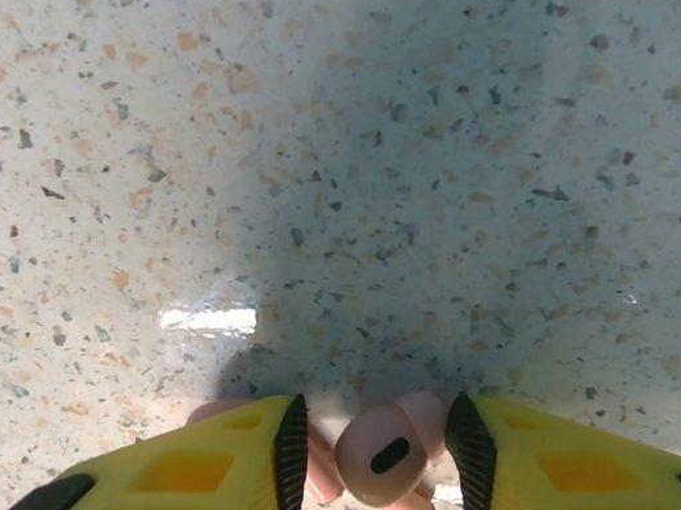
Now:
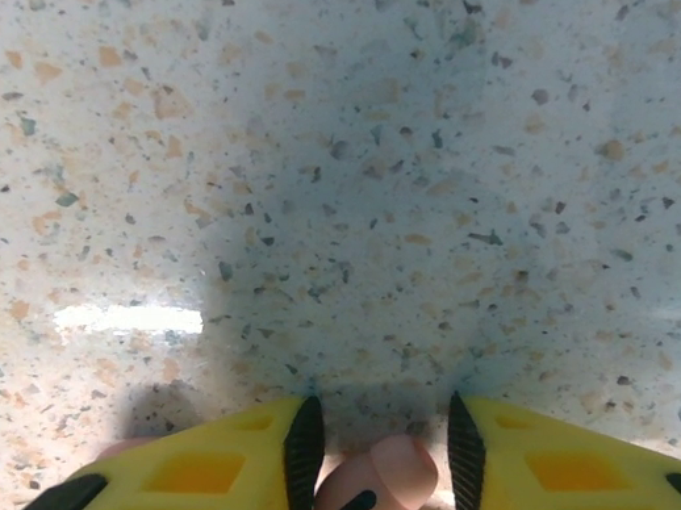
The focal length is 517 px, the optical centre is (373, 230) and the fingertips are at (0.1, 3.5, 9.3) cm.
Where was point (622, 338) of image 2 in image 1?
out of view
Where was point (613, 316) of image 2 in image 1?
out of view
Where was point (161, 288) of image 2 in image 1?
[240, 255]
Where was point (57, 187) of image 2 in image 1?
[148, 165]
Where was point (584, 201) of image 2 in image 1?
[655, 150]
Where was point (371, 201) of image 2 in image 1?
[432, 162]
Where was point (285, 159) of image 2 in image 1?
[348, 125]
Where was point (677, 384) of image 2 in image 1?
out of view
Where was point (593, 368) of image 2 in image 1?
[676, 330]
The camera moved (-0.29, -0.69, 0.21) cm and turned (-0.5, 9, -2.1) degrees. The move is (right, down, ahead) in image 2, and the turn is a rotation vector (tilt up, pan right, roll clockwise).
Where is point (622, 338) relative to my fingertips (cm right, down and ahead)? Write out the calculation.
Match in image 1: out of view, so can't triangulate
Depth: about 8.8 cm
Right of the camera = (x - centre x) * depth / focal length = (622 - 373) * 8.8 / 517 = 4.2 cm
Down from the camera = (y - centre y) * depth / focal length = (338 - 230) * 8.8 / 517 = 1.8 cm
From the fingertips = (right, down, depth) - fingertips = (4.2, 1.8, 8.8) - (0.1, 3.5, 9.3) = (4.1, -1.7, -0.5) cm
Is that point where the fingertips would close? maybe
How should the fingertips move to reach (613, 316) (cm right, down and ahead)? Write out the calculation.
Match in image 1: out of view, so can't triangulate
Depth: about 8.6 cm
Right of the camera = (x - centre x) * depth / focal length = (613 - 373) * 8.6 / 517 = 4.0 cm
Down from the camera = (y - centre y) * depth / focal length = (316 - 230) * 8.6 / 517 = 1.4 cm
From the fingertips = (right, down, depth) - fingertips = (4.0, 1.4, 8.6) - (0.1, 3.5, 9.3) = (3.9, -2.1, -0.7) cm
Is that point where the fingertips would close? no
